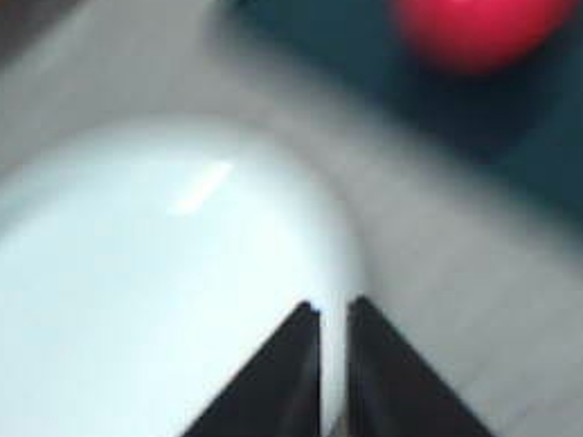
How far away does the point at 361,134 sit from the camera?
18.79 inches

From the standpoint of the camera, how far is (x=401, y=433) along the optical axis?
0.092 m

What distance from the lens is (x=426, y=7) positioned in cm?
45.6

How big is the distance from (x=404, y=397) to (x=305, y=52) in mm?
412

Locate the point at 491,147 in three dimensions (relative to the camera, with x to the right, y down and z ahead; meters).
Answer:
(0.092, -0.032, 0.461)

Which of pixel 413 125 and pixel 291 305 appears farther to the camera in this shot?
pixel 413 125

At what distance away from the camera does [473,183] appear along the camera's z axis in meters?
0.459

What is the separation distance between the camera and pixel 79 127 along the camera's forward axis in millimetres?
493

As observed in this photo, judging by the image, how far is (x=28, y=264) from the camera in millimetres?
453

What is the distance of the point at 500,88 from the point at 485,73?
0.039 feet

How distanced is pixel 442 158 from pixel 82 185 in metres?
0.165

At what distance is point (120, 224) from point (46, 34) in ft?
0.418

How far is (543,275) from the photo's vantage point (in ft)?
1.423

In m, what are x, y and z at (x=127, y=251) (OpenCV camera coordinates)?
(-0.072, 0.014, 0.453)

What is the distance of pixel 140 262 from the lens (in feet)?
1.478

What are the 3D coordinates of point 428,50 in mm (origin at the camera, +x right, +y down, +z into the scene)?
(68, -83, 493)

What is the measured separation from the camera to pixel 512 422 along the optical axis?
40.6 cm

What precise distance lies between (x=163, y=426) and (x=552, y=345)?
0.159 m

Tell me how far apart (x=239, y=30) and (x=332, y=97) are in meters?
0.064
